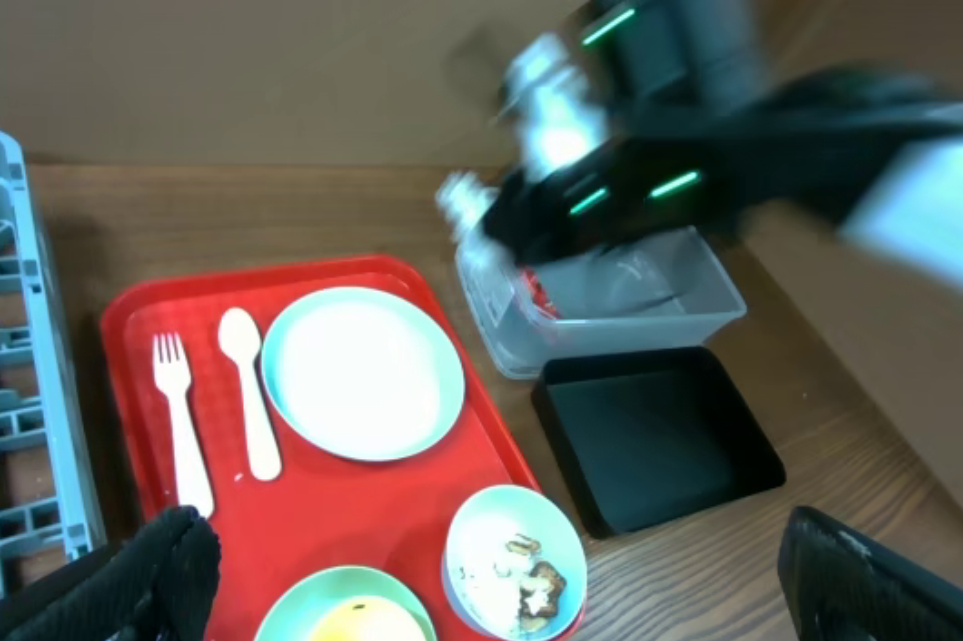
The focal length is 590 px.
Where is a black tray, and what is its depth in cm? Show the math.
Position in the image: (662, 447)
Edges: (633, 353), (682, 515)
Apparent size = sqrt((682 - 633)^2 + (515 - 353)^2) = 169 px
Real size ≈ 18.0 cm
Distance = focal length * real size / apparent size = 590 * 18.0 / 169 = 62.8 cm
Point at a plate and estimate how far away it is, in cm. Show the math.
Position in the image: (358, 362)
Edges: (264, 374), (462, 374)
Apparent size = 462 - 264 = 198 px
Real size ≈ 18.0 cm
Distance = focal length * real size / apparent size = 590 * 18.0 / 198 = 53.6 cm
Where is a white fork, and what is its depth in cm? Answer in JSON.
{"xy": [173, 369], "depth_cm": 47.1}
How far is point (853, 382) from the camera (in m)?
0.889
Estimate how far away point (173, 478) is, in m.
0.429
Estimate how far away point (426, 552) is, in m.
0.473
